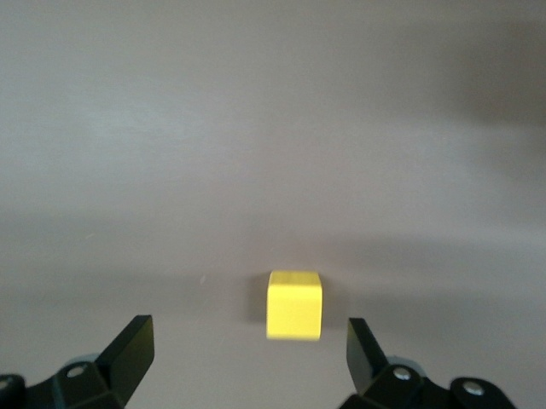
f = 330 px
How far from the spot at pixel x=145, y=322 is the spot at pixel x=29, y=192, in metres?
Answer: 0.302 m
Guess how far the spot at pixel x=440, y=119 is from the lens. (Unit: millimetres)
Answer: 324 mm
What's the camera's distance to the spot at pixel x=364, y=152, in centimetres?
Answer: 33.0 cm
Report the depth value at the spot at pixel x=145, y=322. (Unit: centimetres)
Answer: 14.1 cm
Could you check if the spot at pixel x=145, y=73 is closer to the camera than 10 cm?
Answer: no
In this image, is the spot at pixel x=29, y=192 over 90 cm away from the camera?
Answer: no
